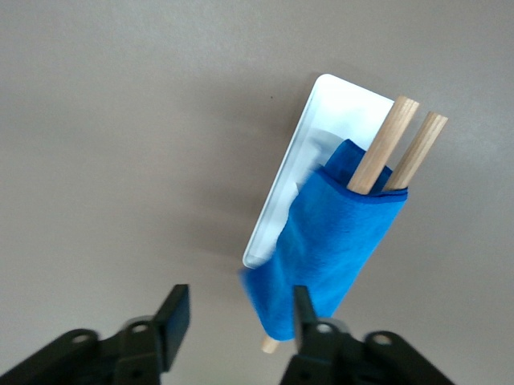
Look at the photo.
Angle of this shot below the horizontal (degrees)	69
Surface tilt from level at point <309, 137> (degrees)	2
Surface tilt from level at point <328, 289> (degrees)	33
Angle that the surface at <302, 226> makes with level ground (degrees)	74
